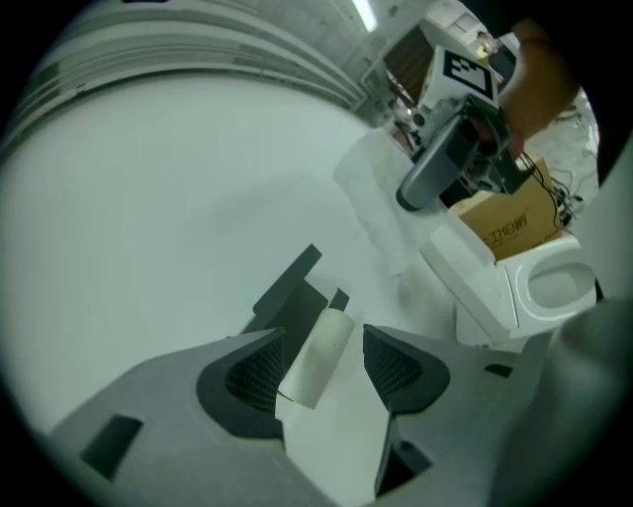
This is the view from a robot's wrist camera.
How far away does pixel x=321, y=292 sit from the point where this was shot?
Maybe 276 mm.

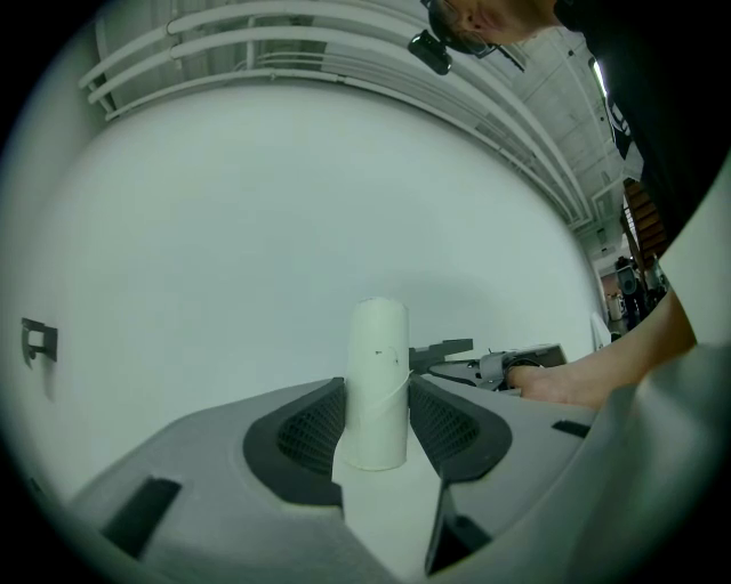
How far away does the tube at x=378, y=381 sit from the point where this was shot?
Maybe 100 mm.

